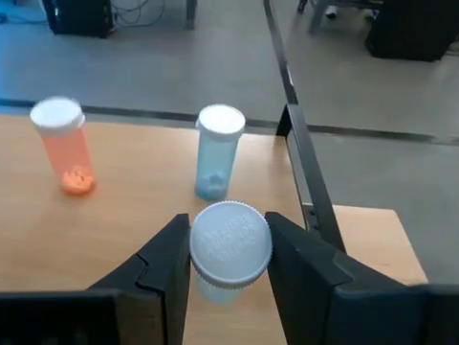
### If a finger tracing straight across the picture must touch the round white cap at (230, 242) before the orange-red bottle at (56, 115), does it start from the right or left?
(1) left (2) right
2

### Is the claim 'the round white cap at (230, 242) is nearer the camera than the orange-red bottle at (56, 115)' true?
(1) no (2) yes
2

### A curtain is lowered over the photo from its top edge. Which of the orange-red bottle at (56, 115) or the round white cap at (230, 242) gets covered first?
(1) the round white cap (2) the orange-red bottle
2

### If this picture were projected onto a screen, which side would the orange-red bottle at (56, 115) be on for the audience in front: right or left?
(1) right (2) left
2

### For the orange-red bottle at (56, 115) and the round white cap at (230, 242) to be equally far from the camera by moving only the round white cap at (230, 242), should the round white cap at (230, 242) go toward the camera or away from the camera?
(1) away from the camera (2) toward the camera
1

